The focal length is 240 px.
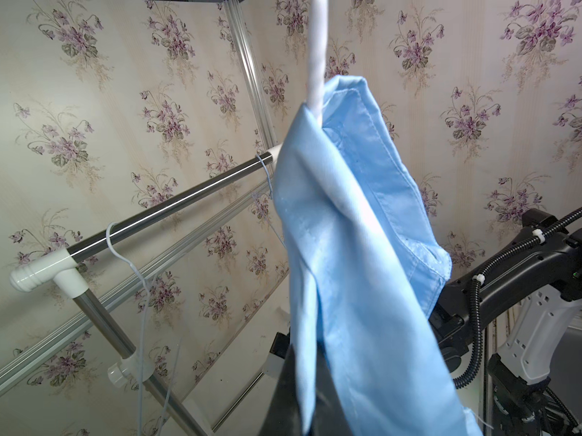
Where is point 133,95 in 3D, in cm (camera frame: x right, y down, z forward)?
(-38.9, -28.8, 63.4)

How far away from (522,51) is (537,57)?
0.031 m

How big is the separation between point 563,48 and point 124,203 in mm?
1002

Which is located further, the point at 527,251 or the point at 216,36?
the point at 216,36

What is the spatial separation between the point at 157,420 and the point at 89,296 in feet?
1.915

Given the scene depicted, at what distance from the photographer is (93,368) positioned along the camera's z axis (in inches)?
23.80

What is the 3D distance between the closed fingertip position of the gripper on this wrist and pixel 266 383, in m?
0.739

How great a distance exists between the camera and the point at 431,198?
72.7 cm

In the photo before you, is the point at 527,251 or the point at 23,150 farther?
the point at 23,150

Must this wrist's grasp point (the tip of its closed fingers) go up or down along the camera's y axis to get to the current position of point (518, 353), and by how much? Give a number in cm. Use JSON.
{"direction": "down", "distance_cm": 17.7}

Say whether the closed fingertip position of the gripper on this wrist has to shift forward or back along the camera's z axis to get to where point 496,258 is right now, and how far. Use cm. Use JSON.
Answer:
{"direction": "forward", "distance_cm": 22.7}

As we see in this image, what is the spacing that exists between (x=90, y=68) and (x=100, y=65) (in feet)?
0.070

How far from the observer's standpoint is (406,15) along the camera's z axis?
564mm

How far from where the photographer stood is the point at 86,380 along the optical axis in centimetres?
59.5

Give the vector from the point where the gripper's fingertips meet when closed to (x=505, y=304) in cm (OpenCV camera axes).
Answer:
(27.2, 5.6, 20.4)

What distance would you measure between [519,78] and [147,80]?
881 millimetres

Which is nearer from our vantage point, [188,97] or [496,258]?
[496,258]

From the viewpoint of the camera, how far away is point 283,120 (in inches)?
36.12

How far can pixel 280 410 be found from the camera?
64 millimetres

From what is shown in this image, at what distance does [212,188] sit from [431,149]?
0.595 m

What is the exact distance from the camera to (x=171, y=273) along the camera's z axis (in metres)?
0.739

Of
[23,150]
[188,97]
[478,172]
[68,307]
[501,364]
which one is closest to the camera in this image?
[501,364]

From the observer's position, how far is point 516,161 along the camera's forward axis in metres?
0.562

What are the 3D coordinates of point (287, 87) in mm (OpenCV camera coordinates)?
(-9, -425, 844)

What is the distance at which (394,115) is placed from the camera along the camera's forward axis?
679mm

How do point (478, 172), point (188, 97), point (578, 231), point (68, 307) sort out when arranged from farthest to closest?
point (188, 97)
point (478, 172)
point (68, 307)
point (578, 231)

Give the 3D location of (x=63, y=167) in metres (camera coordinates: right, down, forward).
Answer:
(-0.473, -0.100, 0.544)
